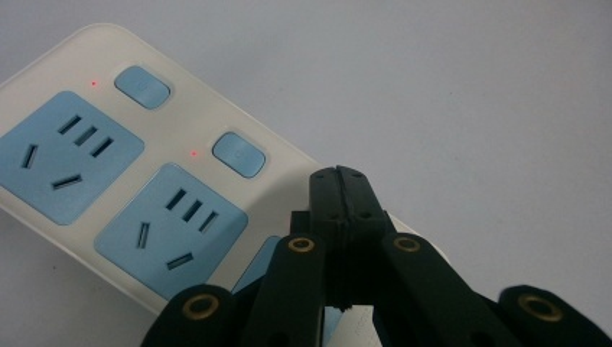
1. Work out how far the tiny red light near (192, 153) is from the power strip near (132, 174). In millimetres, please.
20 millimeters.
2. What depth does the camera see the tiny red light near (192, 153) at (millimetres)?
109 millimeters.
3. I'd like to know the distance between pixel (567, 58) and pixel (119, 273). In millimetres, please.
291 millimeters.
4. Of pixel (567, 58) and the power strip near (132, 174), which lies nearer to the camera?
The power strip near (132, 174).
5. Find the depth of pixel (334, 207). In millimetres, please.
83 millimeters.
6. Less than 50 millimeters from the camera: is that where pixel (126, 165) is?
No.
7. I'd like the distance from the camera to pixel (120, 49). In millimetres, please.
114 millimeters.
